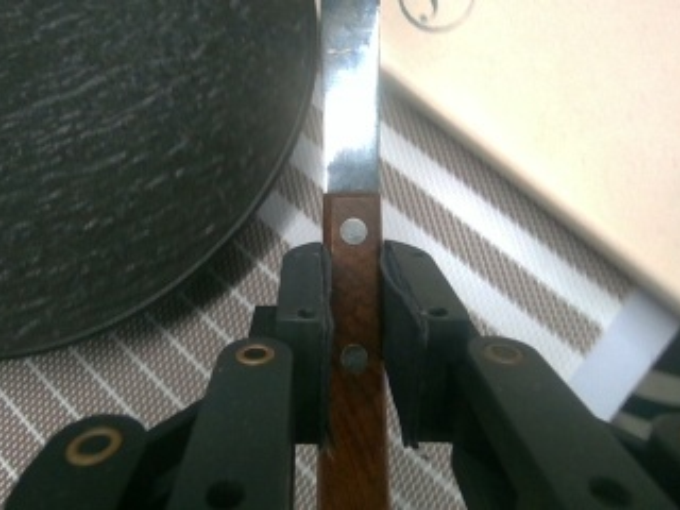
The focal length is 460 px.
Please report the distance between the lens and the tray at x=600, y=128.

7 inches.

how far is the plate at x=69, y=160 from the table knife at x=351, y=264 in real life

5 inches.

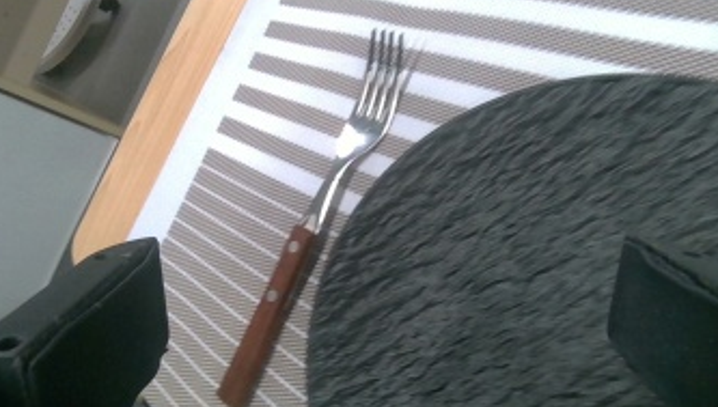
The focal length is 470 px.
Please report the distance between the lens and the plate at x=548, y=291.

7 inches.

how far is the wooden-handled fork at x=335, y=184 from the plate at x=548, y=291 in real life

5 inches.

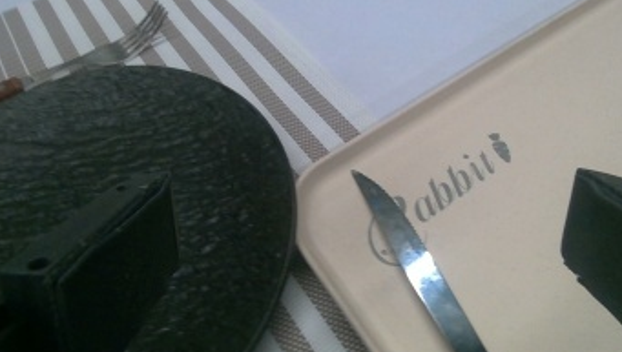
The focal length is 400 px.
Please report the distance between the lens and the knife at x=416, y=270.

7 inches.

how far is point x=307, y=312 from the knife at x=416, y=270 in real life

2 inches.

